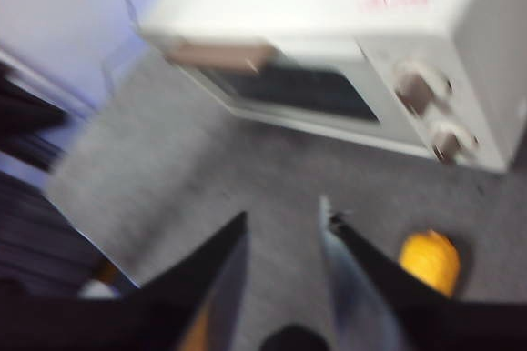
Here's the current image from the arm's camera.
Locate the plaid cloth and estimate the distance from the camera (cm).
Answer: I don't see a plaid cloth.
